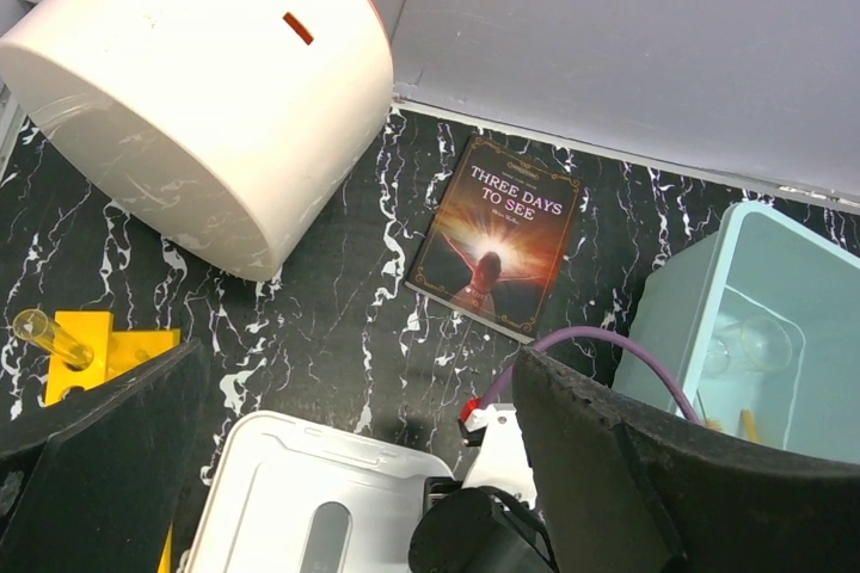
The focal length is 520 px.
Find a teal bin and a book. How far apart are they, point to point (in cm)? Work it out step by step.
Teal bin: at (762, 297), depth: about 56.2 cm
Book: at (484, 269), depth: about 55.1 cm
Difference across the image: about 31.3 cm
Depth difference = 56.2 - 55.1 = 1.1 cm
Straight-line distance = sqrt(difference across the image^2 + depth difference^2) = sqrt(31.3^2 + 1.1^2) = 31.3 cm
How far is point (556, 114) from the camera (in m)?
0.617
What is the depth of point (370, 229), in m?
0.551
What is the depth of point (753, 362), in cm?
59.0
